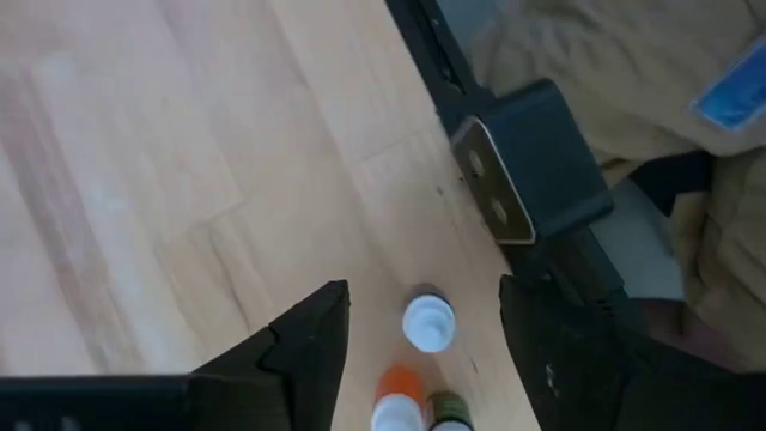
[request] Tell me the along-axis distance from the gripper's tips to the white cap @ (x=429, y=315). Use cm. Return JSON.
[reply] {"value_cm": 1.2}
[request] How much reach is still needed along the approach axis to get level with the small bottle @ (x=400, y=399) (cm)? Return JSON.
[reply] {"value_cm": 0.9}
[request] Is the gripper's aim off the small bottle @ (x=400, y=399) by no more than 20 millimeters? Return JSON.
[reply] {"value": false}
